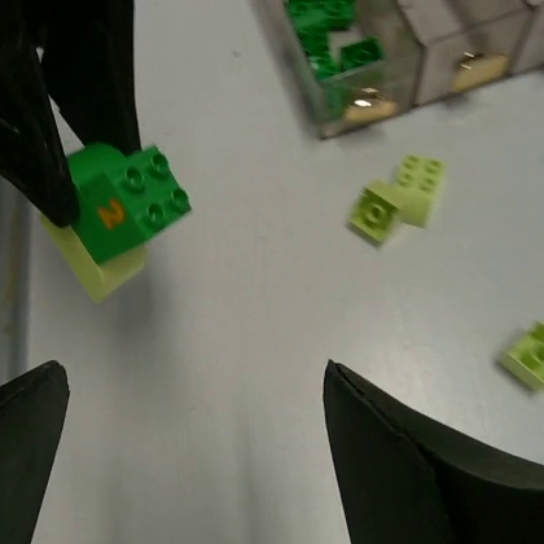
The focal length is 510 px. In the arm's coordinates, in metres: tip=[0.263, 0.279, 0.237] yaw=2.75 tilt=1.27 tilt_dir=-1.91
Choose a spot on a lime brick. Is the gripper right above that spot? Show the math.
Lime brick: pixel (540, 356)
Spot straight below the gripper: (262, 460)
Offset right in the image ≈ 0.183 m
Offset up in the image ≈ 0.059 m
Image right, in the arm's axes = (cos(yaw), sin(yaw)) = (cos(2.75), sin(2.75)) = (-0.924, 0.382)
Image up, in the arm's axes = (-sin(yaw), cos(yaw)) = (-0.382, -0.924)
Move = offset right × image right + offset up × image up = 0.183 × (-0.924, 0.382) + 0.059 × (-0.382, -0.924) = (-0.192, 0.015) m
New position = tip + move = (0.263, 0.279) + (-0.192, 0.015) = (0.071, 0.294) m
Length of the move = √((-0.192)² + 0.015²) = 0.193 m
Lined up (within 0.02 m)? 0.193 ≥ 0.02, so no
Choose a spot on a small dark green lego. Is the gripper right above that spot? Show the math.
Small dark green lego: pixel (364, 52)
Spot straight below the gripper: (262, 460)
Offset right in the image ≈ 0.097 m
Offset up in the image ≈ 0.323 m
Image right, in the arm's axes = (cos(yaw), sin(yaw)) = (cos(2.75), sin(2.75)) = (-0.924, 0.382)
Image up, in the arm's axes = (-sin(yaw), cos(yaw)) = (-0.382, -0.924)
Move = offset right × image right + offset up × image up = 0.097 × (-0.924, 0.382) + 0.323 × (-0.382, -0.924) = (-0.213, -0.261) m
New position = tip + move = (0.263, 0.279) + (-0.213, -0.261) = (0.050, 0.018) m
Length of the move = √((-0.213)² + (-0.261)²) = 0.337 m
Lined up (within 0.02 m)? 0.337 ≥ 0.02, so no
